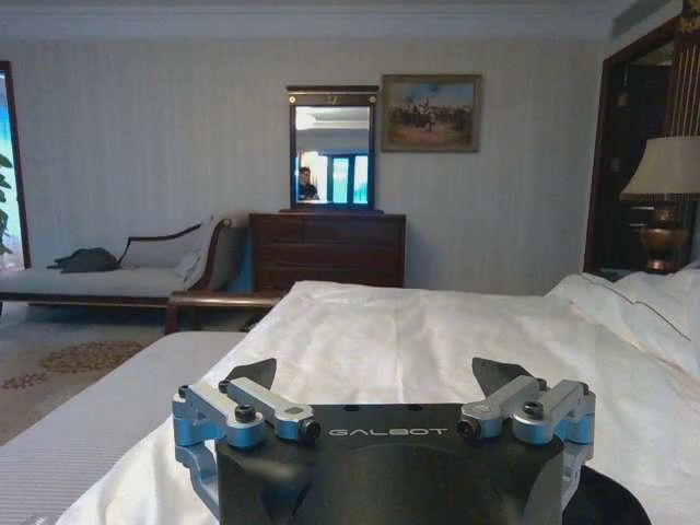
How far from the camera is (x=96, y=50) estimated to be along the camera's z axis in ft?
11.549

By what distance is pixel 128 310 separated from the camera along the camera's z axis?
142.72 inches

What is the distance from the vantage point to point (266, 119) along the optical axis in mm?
3542

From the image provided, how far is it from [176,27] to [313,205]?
1.798 m

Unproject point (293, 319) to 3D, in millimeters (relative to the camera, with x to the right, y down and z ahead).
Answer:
(-171, 155, 1280)

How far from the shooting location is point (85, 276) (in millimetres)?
3180

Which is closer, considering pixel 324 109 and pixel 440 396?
pixel 440 396

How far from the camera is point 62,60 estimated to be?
3546 millimetres

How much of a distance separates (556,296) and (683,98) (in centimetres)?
170.3

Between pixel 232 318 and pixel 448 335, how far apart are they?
2514 mm

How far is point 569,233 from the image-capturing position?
11.759ft

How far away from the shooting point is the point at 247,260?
11.753 ft

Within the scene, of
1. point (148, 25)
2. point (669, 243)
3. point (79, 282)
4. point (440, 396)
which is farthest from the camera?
point (148, 25)

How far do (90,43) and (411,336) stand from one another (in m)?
3.900

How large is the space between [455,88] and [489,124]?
1.308 ft

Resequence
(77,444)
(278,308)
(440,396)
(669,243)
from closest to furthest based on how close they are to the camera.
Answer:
(440,396) → (77,444) → (278,308) → (669,243)

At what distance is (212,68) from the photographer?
3.498 meters

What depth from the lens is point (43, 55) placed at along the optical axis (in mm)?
3547

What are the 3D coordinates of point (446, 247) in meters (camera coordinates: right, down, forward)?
(0.805, -0.169, 3.649)

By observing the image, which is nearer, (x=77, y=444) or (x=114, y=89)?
(x=77, y=444)

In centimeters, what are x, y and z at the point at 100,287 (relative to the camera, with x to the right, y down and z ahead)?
(-180.7, 14.0, 308.1)

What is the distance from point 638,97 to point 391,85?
182.4 cm

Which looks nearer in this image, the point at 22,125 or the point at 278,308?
the point at 278,308
